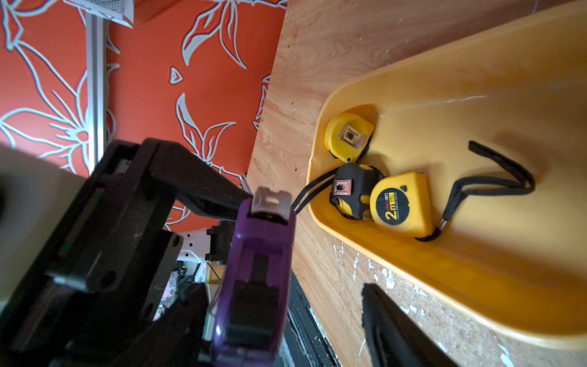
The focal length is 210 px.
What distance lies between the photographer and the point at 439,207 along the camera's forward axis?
197 millimetres

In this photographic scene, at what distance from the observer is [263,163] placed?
0.61 metres

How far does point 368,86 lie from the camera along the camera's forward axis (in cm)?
22.5

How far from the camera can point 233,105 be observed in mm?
669

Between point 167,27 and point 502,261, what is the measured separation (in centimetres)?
73.8

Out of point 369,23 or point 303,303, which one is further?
point 303,303

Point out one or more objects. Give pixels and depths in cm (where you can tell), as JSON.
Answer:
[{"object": "storage box", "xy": [476, 105], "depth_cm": 18.1}, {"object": "purple tape measure", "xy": [254, 270]}]

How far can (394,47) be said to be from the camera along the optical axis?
0.26 metres

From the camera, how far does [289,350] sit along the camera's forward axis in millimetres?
392

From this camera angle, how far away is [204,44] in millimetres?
576

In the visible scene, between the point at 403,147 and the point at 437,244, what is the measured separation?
101 mm

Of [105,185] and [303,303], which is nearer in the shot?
[105,185]

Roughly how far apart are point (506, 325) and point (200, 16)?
2.417 ft

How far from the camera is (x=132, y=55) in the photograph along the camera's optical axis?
1.725ft

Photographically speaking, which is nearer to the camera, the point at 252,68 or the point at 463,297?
the point at 463,297

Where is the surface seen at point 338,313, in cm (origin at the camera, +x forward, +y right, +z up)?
(29.6, 7.4, -18.1)

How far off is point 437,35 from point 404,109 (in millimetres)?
73

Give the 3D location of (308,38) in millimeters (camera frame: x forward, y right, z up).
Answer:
(455, 47, 291)
